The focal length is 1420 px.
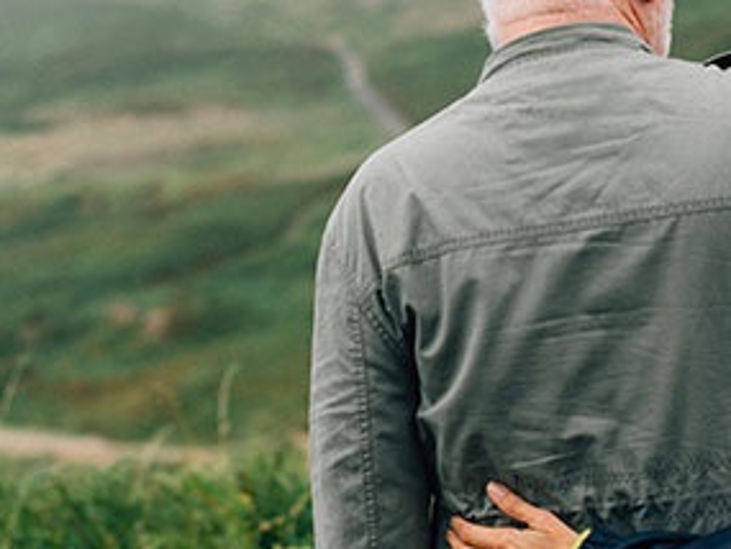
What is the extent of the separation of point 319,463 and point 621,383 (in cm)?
50

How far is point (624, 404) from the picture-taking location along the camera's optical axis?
218cm

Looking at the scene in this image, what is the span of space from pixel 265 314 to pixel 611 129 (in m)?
23.9

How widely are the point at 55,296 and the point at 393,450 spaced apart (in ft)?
89.6

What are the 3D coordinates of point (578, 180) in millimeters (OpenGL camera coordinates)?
(317, 140, -2139)

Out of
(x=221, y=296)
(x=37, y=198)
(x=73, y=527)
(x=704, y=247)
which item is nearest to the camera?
(x=704, y=247)

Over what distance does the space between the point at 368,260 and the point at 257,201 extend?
1194 inches

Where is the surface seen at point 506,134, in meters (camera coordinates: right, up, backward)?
(0.21, 0.21, -2.18)

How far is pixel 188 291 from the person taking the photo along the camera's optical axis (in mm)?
27998

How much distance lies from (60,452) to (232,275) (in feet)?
28.5

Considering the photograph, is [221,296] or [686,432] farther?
[221,296]

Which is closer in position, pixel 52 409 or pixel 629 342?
pixel 629 342

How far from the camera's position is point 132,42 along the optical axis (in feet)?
163

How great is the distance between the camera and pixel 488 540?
2.27 meters

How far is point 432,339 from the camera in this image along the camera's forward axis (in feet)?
7.24

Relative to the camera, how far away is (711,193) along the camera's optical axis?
213 cm

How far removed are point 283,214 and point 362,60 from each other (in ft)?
45.9

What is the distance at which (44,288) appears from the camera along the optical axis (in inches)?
1157

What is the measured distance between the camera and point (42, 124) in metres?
42.0

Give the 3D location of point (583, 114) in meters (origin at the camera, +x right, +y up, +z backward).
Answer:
(0.33, 0.24, -2.16)

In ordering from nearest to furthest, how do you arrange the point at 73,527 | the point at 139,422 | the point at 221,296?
1. the point at 73,527
2. the point at 139,422
3. the point at 221,296

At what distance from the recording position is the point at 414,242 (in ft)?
7.15

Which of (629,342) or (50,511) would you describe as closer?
(629,342)
